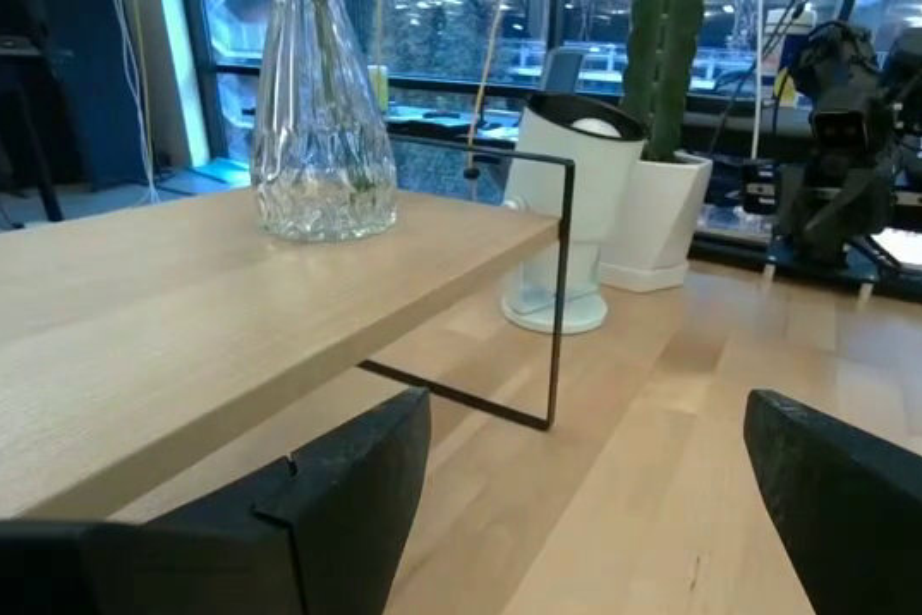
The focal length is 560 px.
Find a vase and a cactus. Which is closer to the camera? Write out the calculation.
Vase: pixel (321, 152), depth: about 25.0 cm
Cactus: pixel (665, 28), depth: about 53.3 cm
Compare the depths: 25.0 < 53.3
Closer to the camera: vase
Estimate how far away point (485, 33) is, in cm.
332.2
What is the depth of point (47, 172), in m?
2.934
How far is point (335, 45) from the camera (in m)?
0.245
